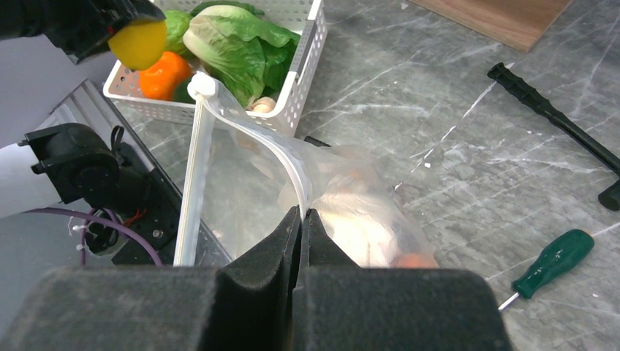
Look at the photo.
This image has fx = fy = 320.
Input: What's farther from the viewpoint: the white basket or the green screwdriver? Use a full sentence.
Output: Of the pair the white basket and the green screwdriver, the one farther out is the white basket.
Input: I'd like the distance from the camera to the lemon. Roughly is fine. Use a full sentence.
Output: The lemon sits 0.34 m from the camera.
Input: Would you mind estimating how wide the lemon is? Roughly is fine. Use a full sentence.
Output: Side to side, the width of the lemon is about 0.06 m.
Input: Taking depth into account, what's the distance between the lemon at (136, 43) and the green screwdriver at (564, 252)? Roughly is fine. Use a full sentence.
Output: From the lemon at (136, 43) to the green screwdriver at (564, 252) it is 0.49 m.
